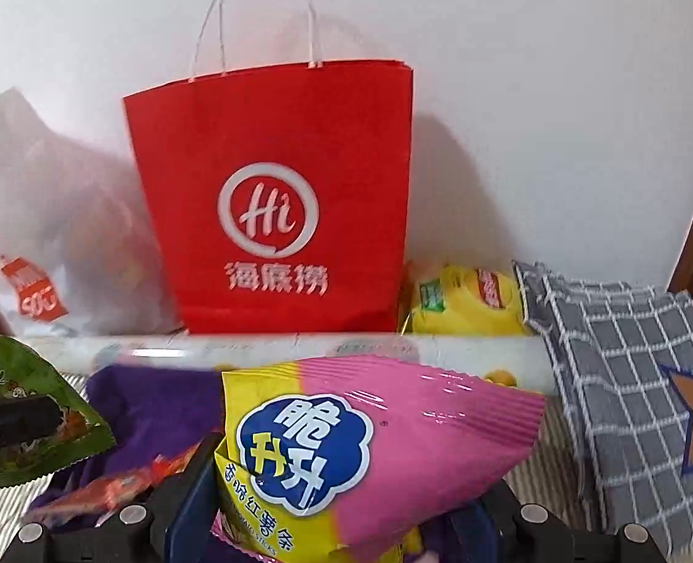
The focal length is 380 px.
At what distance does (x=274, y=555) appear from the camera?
70 mm

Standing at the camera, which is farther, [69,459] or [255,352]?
[255,352]

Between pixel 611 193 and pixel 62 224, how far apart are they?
61.1 centimetres

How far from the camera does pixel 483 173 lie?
39.9 cm

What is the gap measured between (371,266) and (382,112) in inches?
5.15

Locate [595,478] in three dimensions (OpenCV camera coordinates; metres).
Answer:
(0.195, 0.140, 0.213)

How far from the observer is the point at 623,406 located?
26.7 centimetres

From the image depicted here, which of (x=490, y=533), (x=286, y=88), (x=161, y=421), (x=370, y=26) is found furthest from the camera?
(x=370, y=26)

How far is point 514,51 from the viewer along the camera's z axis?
1.047ft

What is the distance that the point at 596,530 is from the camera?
19.6 centimetres

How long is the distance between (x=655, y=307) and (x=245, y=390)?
0.467 meters

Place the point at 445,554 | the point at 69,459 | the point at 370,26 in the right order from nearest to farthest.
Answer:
1. the point at 69,459
2. the point at 445,554
3. the point at 370,26

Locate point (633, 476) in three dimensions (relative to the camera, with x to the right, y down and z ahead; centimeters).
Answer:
(24.0, 14.5, 21.2)

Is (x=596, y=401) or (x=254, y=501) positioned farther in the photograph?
(x=596, y=401)

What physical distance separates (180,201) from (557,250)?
438 millimetres

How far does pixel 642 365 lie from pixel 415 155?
0.331 meters

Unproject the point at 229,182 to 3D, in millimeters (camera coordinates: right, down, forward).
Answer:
(-93, -83, 289)

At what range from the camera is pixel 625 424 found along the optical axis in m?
0.250

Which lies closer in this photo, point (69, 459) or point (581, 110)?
point (69, 459)

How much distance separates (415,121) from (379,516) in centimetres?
38.5

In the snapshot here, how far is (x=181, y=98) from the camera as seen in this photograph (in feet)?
0.814

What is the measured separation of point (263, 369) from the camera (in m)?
0.114

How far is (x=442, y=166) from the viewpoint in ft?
1.309
